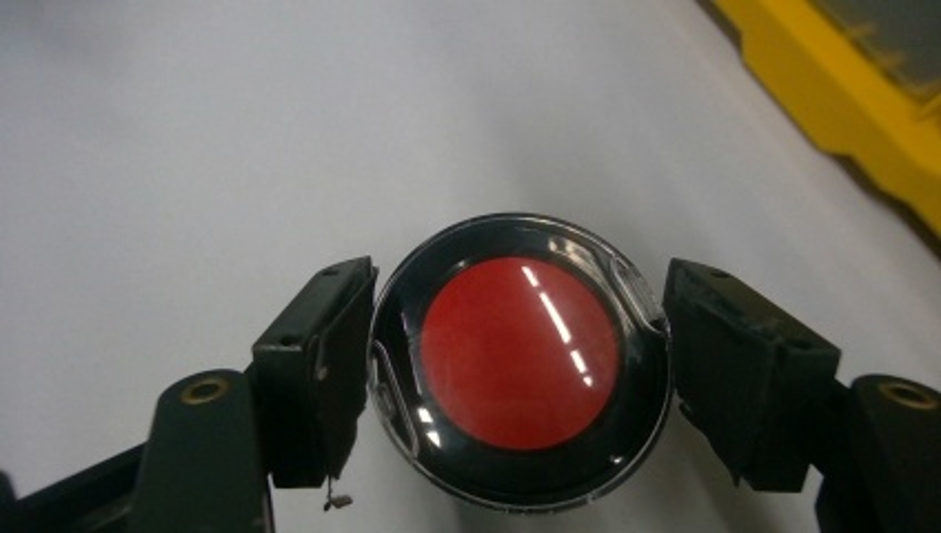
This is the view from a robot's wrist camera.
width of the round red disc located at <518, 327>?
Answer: 3.4 centimetres, roughly.
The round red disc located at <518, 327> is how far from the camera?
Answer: It's about 8.5 centimetres away.
